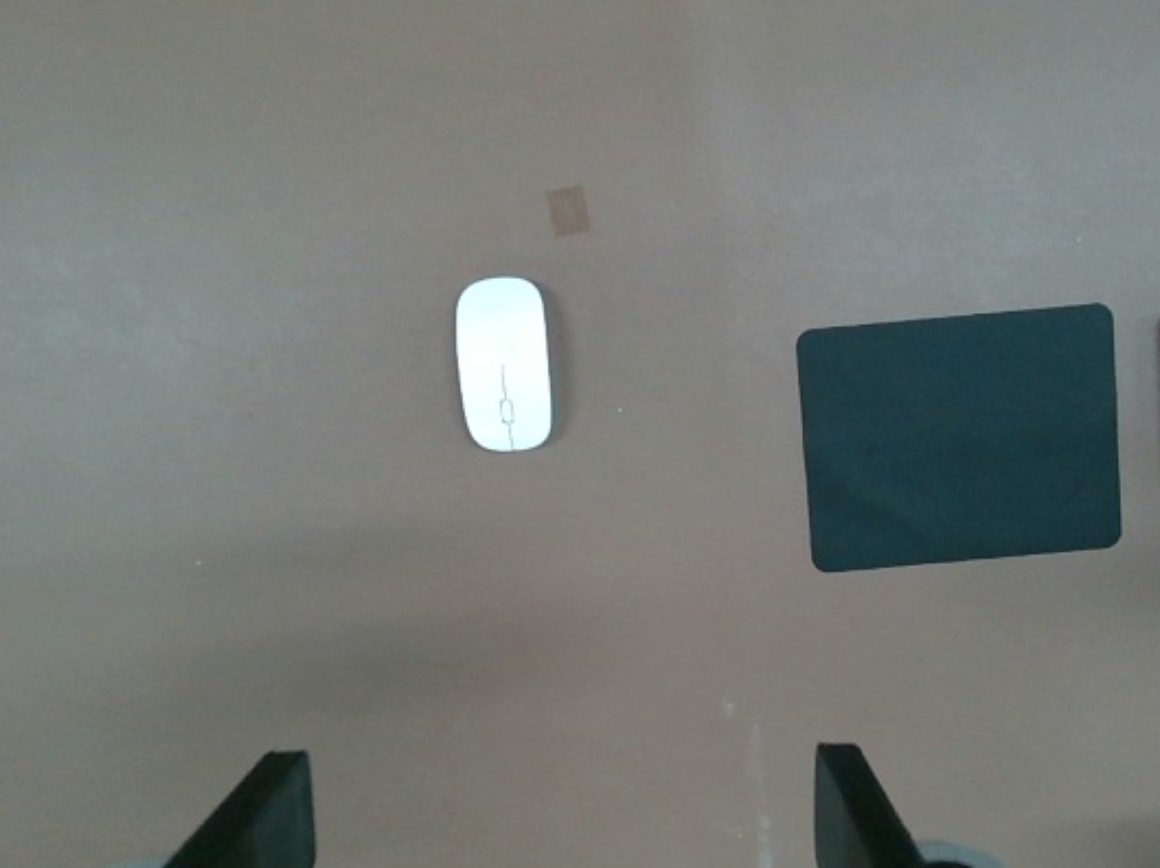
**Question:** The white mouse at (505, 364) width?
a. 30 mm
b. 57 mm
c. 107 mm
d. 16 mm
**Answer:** b.

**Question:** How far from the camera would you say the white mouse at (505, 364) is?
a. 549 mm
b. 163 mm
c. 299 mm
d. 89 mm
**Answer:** a.

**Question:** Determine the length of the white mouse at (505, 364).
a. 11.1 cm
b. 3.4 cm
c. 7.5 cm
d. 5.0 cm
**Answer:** a.

